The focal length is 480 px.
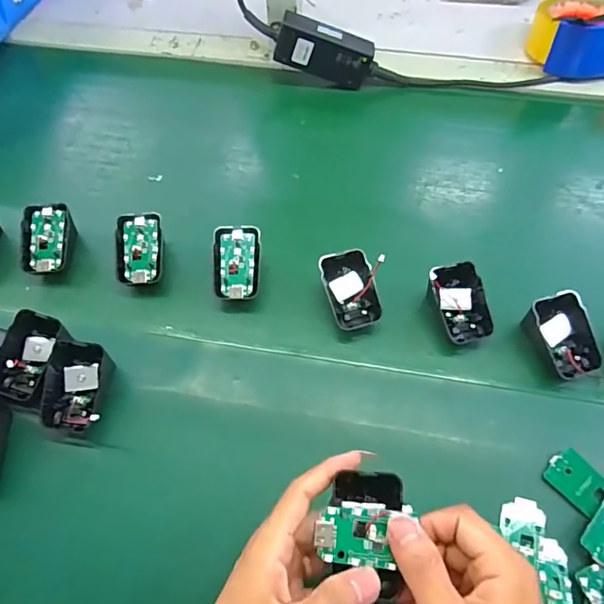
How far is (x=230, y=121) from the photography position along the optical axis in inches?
23.84

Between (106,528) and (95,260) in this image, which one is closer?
(106,528)

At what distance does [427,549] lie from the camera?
0.872 ft

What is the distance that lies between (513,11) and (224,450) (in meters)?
0.72

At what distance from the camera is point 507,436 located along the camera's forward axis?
386 millimetres

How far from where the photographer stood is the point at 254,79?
651 millimetres

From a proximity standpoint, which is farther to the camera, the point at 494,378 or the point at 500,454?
the point at 494,378

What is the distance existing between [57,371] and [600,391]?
45.2 cm

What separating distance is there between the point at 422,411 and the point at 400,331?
0.265 ft

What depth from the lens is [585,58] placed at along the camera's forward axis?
597 mm

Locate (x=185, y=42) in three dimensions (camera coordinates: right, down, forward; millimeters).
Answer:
(-163, -362, 664)

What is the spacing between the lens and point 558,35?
57.8 centimetres

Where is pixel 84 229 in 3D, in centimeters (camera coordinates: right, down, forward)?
(-23.4, -7.8, 51.1)

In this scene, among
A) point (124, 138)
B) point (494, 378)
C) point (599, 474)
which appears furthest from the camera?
point (124, 138)

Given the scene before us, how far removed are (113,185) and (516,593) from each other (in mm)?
518

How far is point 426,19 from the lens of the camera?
2.293ft

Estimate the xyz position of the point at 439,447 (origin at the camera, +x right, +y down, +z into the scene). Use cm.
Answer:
(10.9, 11.5, 37.8)

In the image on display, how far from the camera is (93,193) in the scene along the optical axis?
0.54 metres

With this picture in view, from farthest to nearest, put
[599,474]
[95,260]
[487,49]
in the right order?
[487,49] > [95,260] > [599,474]

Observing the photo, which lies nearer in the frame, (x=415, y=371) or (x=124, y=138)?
(x=415, y=371)

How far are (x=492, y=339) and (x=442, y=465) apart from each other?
0.13 metres

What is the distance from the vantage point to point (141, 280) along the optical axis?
0.45 meters

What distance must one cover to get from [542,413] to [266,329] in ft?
0.81
